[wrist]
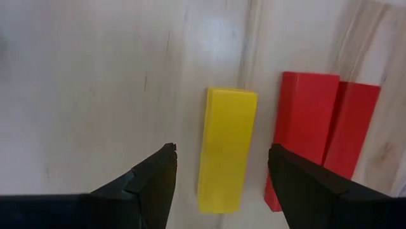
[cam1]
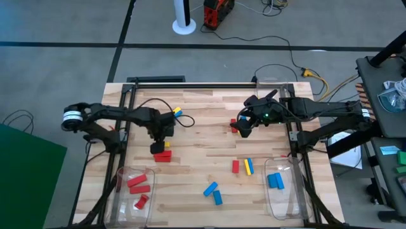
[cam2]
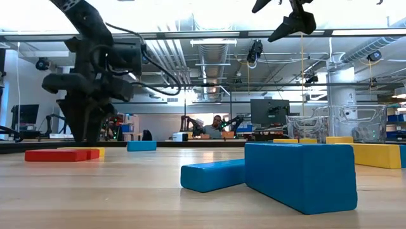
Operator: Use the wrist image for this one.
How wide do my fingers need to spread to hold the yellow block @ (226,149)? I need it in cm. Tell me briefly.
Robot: 2.7 cm wide.
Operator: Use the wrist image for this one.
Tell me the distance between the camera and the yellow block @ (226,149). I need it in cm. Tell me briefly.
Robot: Maybe 11.5 cm.
